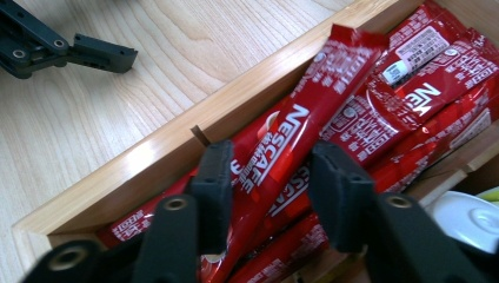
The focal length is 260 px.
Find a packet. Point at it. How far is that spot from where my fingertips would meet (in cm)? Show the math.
Where the fingertips would meet: pixel (269, 161), depth ≈ 11.2 cm
Packet: pixel (354, 47), depth ≈ 8.2 cm
Ahead = object depth - fingertip depth = 8.2 - 11.2 = -3.0 cm
Right of the fingertips ≈ 2.5 cm
Down from the fingertips ≈ -3.9 cm
Distance = sqrt(ahead^2 + right^2 + down^2) = sqrt((-3.0)^2 + 2.5^2 + (-3.9)^2) = 5.5 cm
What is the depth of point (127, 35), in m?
0.215
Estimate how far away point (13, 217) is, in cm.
17.7
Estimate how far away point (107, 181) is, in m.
0.100
